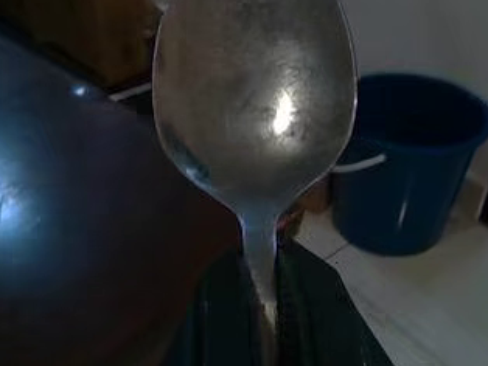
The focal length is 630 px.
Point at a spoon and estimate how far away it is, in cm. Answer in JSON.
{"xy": [255, 72], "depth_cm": 11.7}
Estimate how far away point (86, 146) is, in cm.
33.9
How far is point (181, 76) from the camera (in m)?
0.126
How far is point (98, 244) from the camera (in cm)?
27.5
